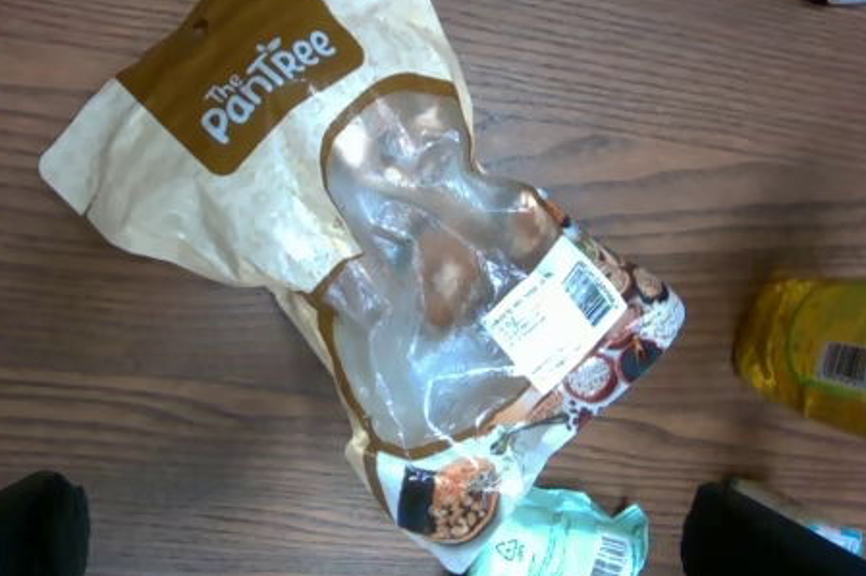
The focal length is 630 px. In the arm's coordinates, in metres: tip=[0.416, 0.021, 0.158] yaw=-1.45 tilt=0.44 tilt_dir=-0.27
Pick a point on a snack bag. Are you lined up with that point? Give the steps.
Snack bag: at (321, 210)
Going straight down, the gripper lands at: (307, 349)
Gap right in the picture ≈ 0.001 m
Gap up in the picture ≈ 0.053 m
Picture right, in the arm's axes = (cos(yaw), sin(yaw)) = (cos(-1.45), sin(-1.45)) = (0.121, -0.993)
Picture up, in the arm's axes = (-sin(yaw), cos(yaw)) = (0.993, 0.121)
Move = gap right · picture right + gap up · picture up = 0.001 · (0.121, -0.993) + 0.053 · (0.993, 0.121) = (0.053, 0.005) m
Target = tip + move = (0.416, 0.021) + (0.053, 0.005) = (0.469, 0.026) m
Distance to move = √(0.053² + 0.005²) = 0.053 m
Lined up (within 0.02 m)? 0.053 ≥ 0.02, so no
